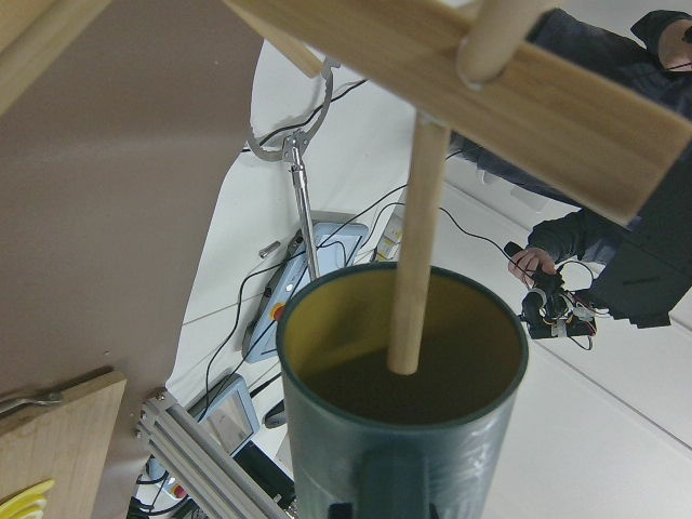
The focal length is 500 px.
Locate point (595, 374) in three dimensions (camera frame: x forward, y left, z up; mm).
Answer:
(2101, -1040, -469)

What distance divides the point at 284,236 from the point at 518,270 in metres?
0.59

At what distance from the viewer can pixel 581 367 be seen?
2126 millimetres

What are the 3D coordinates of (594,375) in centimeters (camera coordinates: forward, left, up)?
(210.4, -103.7, -47.5)

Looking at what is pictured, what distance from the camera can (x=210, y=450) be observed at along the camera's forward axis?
1.778 feet

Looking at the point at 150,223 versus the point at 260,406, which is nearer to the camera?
the point at 150,223

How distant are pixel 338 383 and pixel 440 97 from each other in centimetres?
11.9

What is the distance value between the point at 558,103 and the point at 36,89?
290mm

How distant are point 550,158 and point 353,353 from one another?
112 mm

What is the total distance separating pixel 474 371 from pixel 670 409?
2.23 m

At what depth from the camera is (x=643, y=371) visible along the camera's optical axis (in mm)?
2002

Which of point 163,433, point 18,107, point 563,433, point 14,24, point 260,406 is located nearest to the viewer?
point 14,24

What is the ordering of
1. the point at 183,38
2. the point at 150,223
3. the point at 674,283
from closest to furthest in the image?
the point at 183,38 < the point at 150,223 < the point at 674,283

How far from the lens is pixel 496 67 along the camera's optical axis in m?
0.11

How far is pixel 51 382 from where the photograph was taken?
1.434ft

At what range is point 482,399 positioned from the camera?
6.95 inches

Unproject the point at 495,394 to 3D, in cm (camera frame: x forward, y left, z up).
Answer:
(16.9, -5.0, -4.4)

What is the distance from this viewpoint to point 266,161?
0.67 metres

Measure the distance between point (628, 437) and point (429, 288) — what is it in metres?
2.30

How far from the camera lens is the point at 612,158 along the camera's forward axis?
4.13 inches

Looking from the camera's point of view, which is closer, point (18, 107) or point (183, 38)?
point (18, 107)

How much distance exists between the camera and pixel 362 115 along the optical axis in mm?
812

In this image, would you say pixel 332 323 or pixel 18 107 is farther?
pixel 18 107
